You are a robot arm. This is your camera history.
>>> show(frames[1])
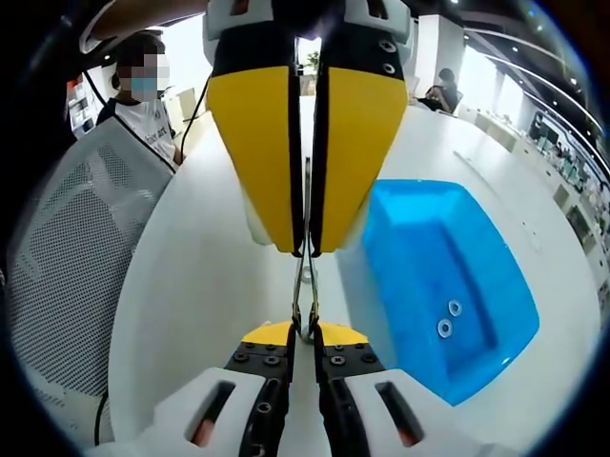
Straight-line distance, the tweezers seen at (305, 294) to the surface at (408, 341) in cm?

8.2 centimetres

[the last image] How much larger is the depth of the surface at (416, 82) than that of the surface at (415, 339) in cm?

214.1 centimetres

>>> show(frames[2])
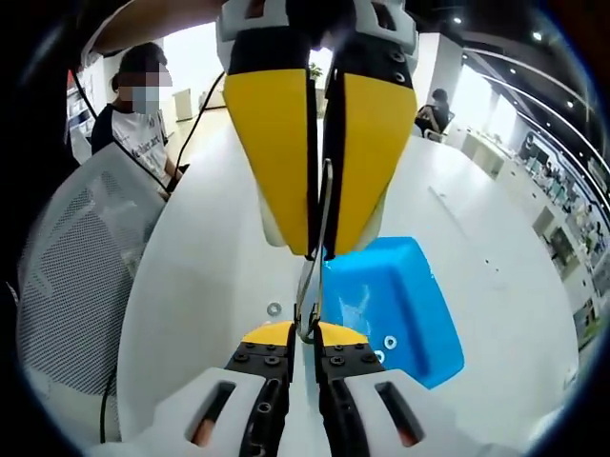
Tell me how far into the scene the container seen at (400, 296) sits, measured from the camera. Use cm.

22.0 centimetres

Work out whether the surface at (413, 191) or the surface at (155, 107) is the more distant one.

the surface at (155, 107)

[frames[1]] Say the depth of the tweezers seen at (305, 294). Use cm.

14.8 centimetres

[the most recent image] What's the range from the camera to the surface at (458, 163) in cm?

63.6 centimetres

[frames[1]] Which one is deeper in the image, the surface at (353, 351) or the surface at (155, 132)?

the surface at (155, 132)

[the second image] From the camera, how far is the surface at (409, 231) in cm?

30.6 centimetres

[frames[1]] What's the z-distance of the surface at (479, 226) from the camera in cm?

13.9 centimetres

